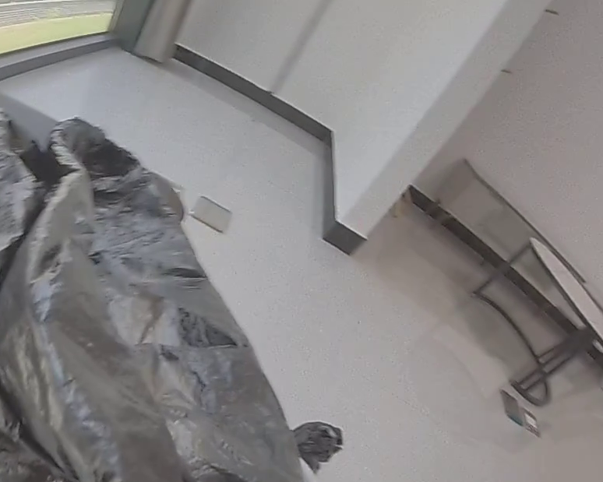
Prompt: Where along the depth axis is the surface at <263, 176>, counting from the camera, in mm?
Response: Roughly 1682 mm.

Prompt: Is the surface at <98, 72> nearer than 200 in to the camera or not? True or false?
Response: True.

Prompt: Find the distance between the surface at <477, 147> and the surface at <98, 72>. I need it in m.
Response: Roughly 2.191 m.

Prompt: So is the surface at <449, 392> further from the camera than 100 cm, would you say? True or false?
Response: True.

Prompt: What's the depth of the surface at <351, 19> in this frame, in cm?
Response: Roughly 225.3 cm.

